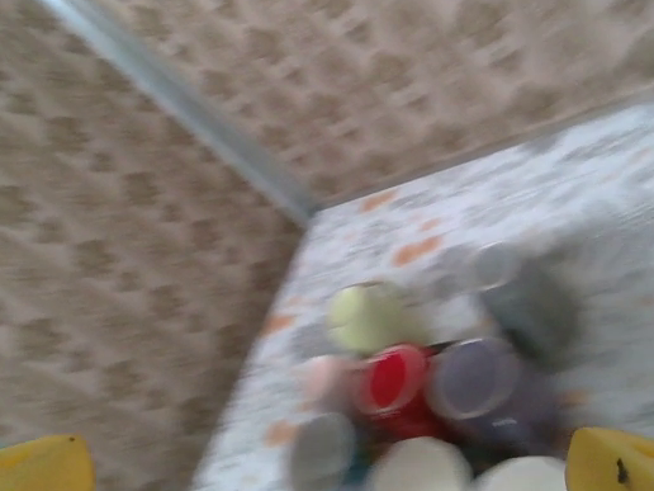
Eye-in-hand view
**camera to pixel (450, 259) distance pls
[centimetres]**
Somewhere near 63.0 cm.

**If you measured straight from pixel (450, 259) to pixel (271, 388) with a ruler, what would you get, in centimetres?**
Roughly 32.9 cm.

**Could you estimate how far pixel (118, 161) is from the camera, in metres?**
Estimated at 0.812 m.

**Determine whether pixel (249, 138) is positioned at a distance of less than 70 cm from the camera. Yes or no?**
no

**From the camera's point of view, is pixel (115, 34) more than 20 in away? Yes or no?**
yes

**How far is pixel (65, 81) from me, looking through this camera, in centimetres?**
Maybe 77.7 cm.

